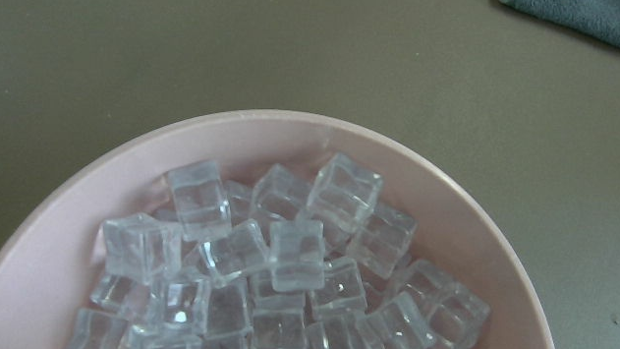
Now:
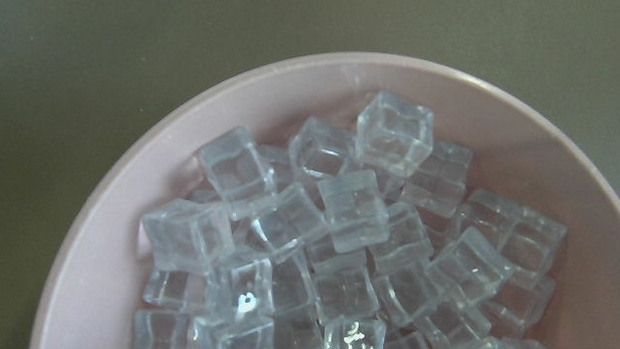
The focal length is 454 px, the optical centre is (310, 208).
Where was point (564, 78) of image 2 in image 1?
[513, 151]
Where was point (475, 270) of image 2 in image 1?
[398, 333]
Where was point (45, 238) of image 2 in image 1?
hidden
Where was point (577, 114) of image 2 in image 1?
[525, 185]
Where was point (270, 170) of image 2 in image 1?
moved
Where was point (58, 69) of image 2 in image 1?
[35, 122]
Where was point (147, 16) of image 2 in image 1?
[124, 78]
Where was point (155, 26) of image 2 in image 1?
[131, 87]
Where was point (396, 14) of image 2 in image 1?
[357, 86]
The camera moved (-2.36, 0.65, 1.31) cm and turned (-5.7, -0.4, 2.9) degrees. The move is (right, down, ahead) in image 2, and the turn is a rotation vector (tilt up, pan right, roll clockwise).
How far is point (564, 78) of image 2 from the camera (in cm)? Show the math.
Same point in image 1: (513, 151)
Lens distortion: small
Corrected for the turn = (513, 151) rotated by (5.7, 0.4, -2.9) degrees = (516, 94)
Parallax in x = 516 - 564 = -48 px
Pixels from centre = 516 - 310 = 206 px
Depth = (focal length * move right - pixels from centre * move ahead) / parallax = (454 * (-2.36) - 206 * 1.31) / (-48) = (-1071.44 - 269.86) / (-48) = -1341.3 / (-48) = 27.9 cm
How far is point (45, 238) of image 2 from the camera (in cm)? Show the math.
Same point in image 1: hidden, so can't triangulate
Depth ≈ 21.8 cm
